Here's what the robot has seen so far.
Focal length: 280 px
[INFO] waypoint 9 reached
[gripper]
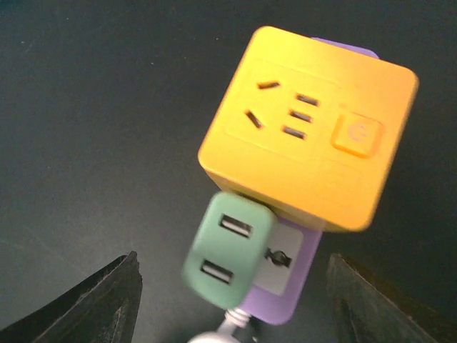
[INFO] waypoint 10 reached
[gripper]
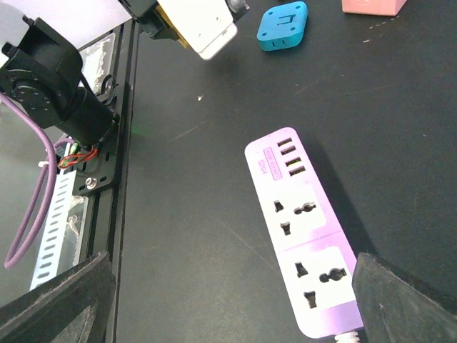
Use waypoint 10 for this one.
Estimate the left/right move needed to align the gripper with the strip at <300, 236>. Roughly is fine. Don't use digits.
Five centimetres to the right.
